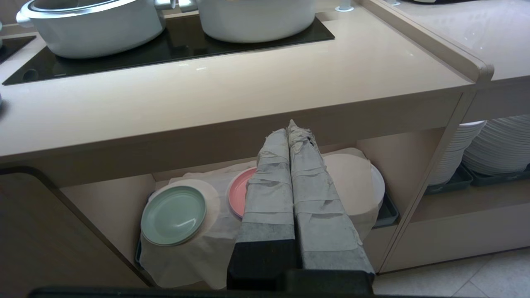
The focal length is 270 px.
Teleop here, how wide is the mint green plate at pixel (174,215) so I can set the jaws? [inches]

7.3

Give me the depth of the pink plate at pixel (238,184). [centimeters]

84.0

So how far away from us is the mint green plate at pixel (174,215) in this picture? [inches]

30.8

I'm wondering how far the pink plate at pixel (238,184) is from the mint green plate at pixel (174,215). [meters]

0.210

